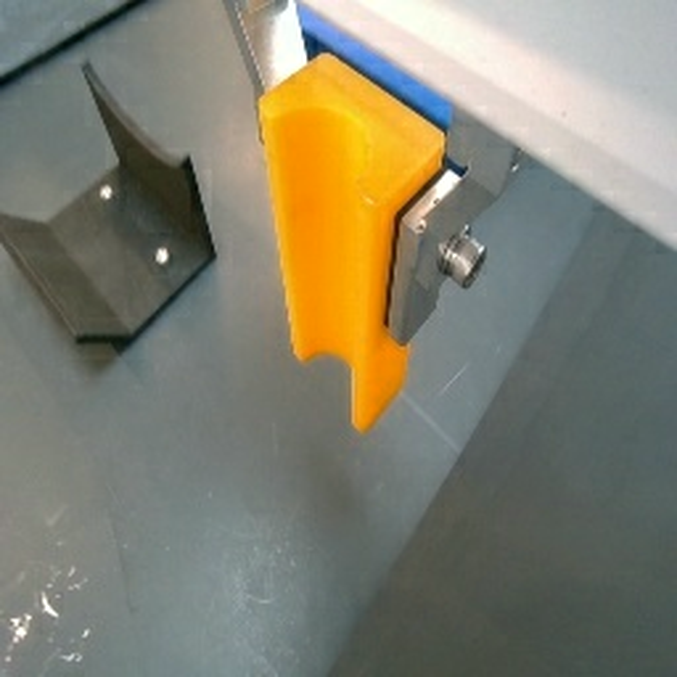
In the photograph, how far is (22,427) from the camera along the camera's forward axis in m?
0.266

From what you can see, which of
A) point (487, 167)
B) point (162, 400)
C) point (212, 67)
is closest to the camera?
point (487, 167)

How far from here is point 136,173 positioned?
334 mm

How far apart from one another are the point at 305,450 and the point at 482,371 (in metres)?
0.128

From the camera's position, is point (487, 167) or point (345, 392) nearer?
point (487, 167)

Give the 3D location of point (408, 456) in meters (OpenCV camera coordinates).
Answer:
(0.049, 0.056, 0.260)

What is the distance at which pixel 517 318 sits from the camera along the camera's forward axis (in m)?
0.302

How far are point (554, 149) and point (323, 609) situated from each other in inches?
8.32

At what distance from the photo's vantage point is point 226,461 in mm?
259

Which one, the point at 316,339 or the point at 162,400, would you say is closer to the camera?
the point at 316,339

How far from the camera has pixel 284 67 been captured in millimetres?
123

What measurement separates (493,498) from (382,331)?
0.390 feet

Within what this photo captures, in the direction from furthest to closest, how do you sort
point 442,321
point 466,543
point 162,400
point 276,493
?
point 442,321
point 162,400
point 276,493
point 466,543

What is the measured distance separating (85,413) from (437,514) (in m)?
0.228

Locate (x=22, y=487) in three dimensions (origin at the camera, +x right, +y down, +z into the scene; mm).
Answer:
(-189, 69, 251)

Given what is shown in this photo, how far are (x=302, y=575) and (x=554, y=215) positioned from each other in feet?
0.953

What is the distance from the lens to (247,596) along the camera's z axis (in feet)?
0.750

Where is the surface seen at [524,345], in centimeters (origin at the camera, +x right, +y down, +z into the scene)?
(13.8, 0.4, 29.1)

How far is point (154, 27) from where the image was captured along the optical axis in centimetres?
44.9

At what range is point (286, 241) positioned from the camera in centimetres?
14.5

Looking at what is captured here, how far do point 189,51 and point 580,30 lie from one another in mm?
458

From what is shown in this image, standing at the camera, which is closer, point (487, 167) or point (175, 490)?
point (487, 167)

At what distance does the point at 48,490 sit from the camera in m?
0.251
